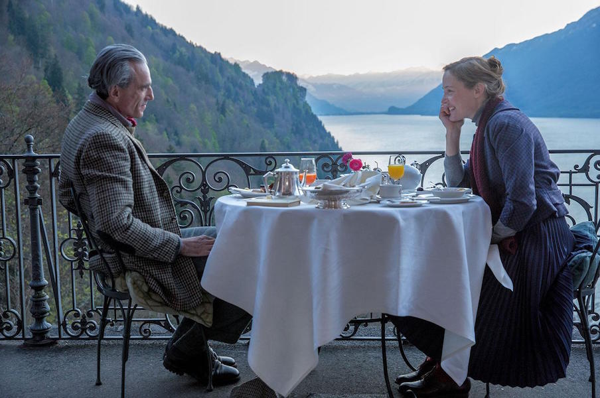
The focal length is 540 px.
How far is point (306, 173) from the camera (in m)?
2.25
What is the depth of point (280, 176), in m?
2.00
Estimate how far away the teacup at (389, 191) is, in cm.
194.6
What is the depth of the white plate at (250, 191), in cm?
215.0
